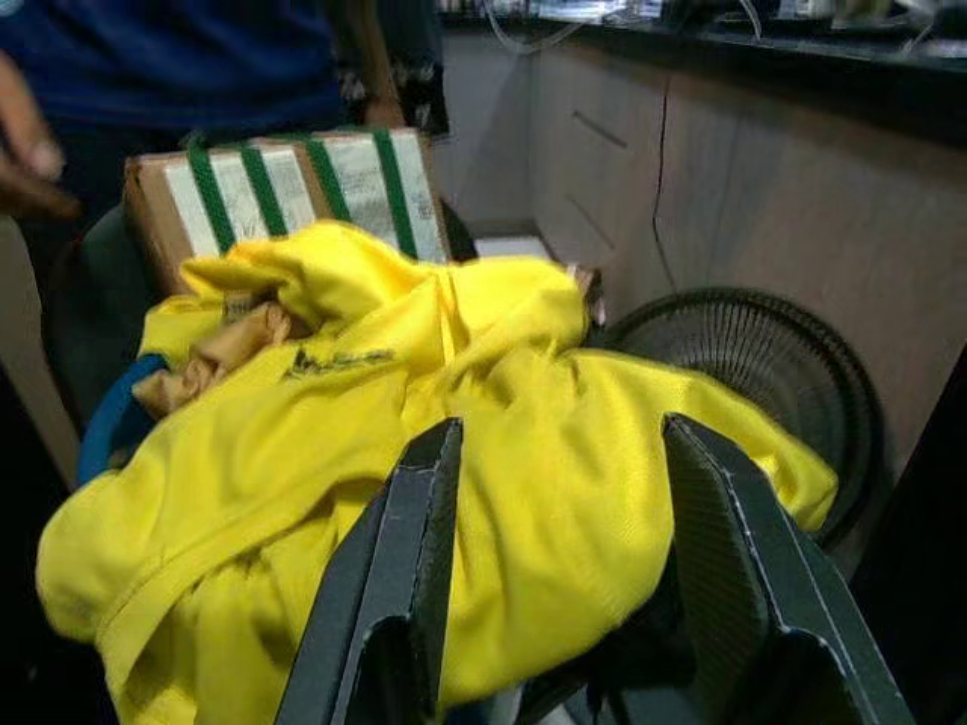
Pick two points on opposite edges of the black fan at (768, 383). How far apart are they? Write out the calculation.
True span ≈ 27.4 cm
Edge pixels: (672, 296), (873, 478)
Apparent span = √((873 - 672)² + (478 - 296)²) = 271 px
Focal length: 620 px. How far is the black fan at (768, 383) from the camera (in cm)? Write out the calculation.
Distance = focal length × true span / apparent span = 620 × 27.4 / 271 = 62.7 cm
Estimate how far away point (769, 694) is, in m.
0.07
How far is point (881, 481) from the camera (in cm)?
62.9
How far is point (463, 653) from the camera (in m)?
0.22
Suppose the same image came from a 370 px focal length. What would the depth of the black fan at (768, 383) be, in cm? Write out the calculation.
Distance = focal length × true span / apparent span = 370 × 27.4 / 271 = 37.4 cm
